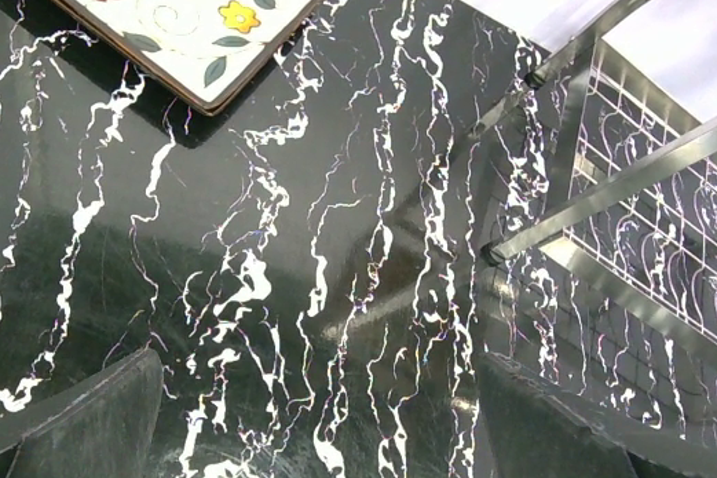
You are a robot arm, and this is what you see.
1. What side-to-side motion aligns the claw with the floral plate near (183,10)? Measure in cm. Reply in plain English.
The TCP must translate sideways to align with the floral plate near (183,10), by 11.7 centimeters left.
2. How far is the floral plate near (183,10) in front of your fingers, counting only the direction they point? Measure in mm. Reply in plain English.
The gripper's remaining advance to be level with the floral plate near (183,10) is 361 millimeters.
